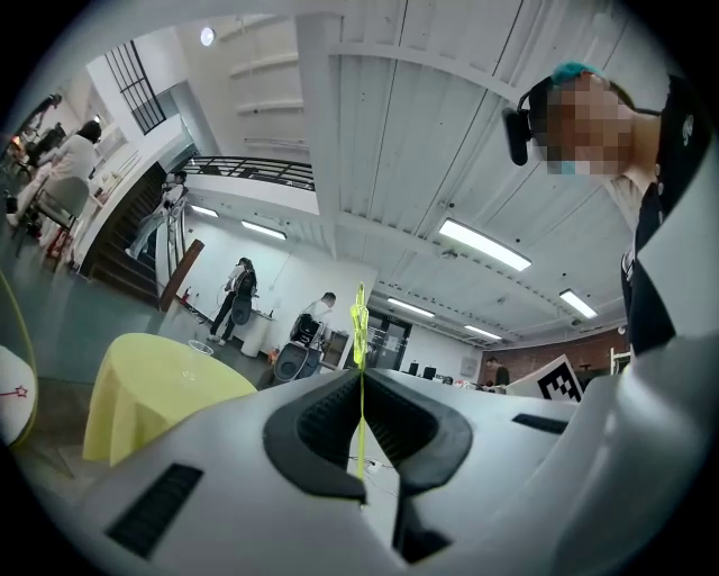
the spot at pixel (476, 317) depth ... 12.6 ft
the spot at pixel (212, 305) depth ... 9.5 ft
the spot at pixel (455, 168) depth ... 4.2 ft
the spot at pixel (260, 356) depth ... 8.7 ft
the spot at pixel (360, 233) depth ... 8.9 ft
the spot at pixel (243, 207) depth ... 10.1 ft
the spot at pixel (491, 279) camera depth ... 7.4 ft
